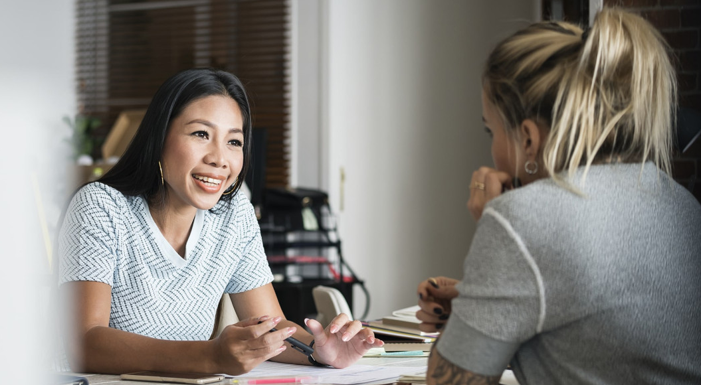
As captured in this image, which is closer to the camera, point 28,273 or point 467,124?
point 28,273

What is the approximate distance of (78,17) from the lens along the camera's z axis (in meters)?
5.22

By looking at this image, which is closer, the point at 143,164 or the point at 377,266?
the point at 143,164

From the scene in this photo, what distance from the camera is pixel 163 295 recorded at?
1614mm

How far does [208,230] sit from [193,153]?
192mm

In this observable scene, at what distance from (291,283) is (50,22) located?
2.88 m

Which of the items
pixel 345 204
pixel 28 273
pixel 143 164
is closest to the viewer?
pixel 28 273

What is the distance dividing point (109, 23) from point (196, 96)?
384cm

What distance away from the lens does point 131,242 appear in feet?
5.22

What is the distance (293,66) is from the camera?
4613 mm

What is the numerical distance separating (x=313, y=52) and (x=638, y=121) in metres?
3.78

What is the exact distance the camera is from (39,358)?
29cm

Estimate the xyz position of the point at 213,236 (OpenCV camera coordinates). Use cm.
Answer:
(-32, 10, 175)

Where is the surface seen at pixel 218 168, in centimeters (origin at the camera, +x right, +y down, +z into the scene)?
(-30, -5, 170)

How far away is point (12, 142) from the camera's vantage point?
0.28 m

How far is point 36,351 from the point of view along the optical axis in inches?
11.3

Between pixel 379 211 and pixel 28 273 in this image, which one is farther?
pixel 379 211

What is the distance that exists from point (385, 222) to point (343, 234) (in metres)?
0.25

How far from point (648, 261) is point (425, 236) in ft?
11.7

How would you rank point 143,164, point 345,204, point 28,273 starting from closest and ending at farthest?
point 28,273 < point 143,164 < point 345,204

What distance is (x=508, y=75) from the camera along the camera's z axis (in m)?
0.95

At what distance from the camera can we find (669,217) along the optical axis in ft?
2.87

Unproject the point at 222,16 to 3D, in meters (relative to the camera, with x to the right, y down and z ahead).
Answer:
(-0.82, -1.13, 4.85)
